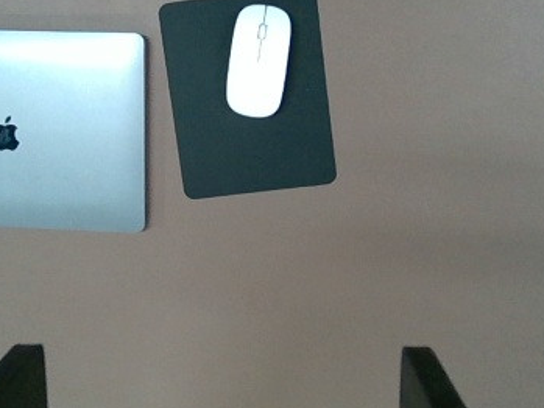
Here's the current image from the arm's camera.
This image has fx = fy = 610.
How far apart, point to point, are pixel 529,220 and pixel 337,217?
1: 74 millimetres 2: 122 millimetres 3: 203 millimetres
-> 3
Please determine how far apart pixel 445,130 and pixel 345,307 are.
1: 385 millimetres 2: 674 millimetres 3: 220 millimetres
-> 3
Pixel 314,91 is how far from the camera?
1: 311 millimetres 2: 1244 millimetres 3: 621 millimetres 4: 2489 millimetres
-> 3
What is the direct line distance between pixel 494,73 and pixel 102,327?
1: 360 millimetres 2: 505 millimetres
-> 2
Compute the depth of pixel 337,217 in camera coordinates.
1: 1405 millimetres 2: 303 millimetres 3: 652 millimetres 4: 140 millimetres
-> 3
